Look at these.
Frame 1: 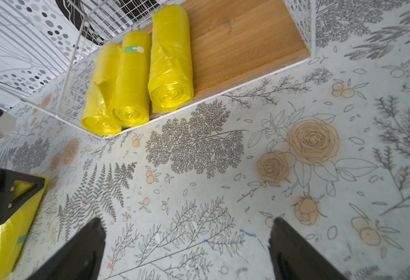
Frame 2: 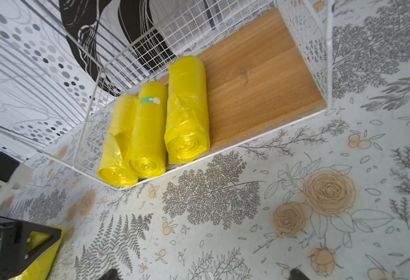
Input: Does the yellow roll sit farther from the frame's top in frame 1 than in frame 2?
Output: no
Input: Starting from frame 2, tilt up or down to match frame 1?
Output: down
